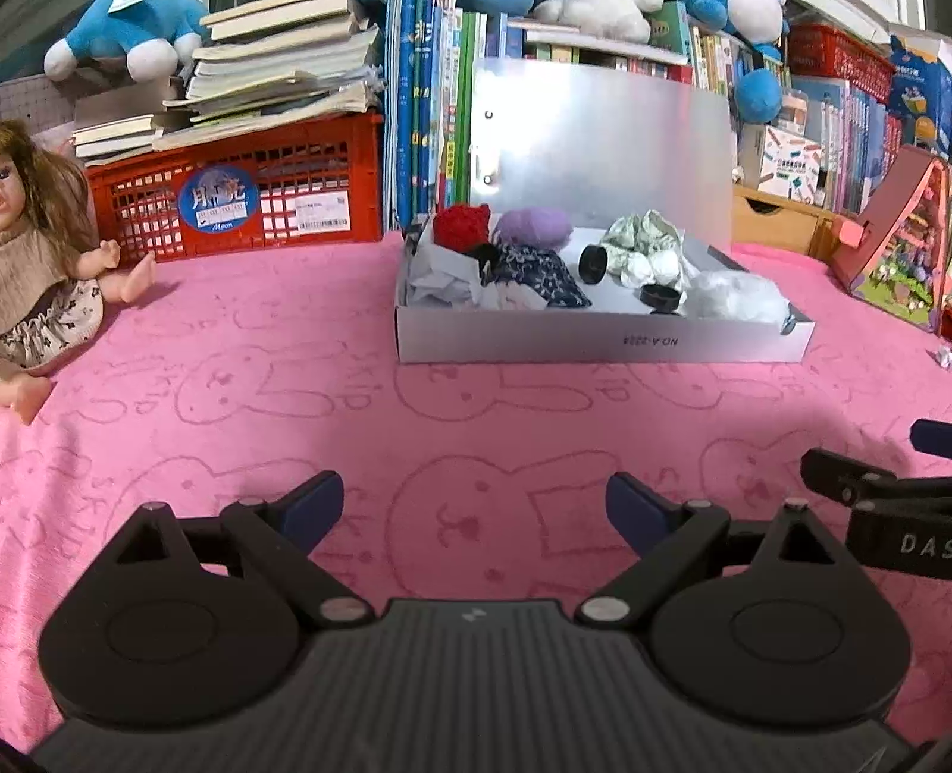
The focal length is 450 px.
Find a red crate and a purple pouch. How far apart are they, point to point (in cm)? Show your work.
Red crate: pixel (292, 162), depth ~ 40.7 cm
Purple pouch: pixel (534, 226), depth ~ 36.8 cm
Difference in the image plane ~ 26.4 cm
Depth difference = 40.7 - 36.8 = 3.9 cm
Total distance = sqrt(difference in the image plane**2 + depth difference**2) = sqrt(26.4**2 + 3.9**2) = 26.7 cm
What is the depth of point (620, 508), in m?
0.13
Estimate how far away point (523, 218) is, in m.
0.37
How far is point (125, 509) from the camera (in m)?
0.15
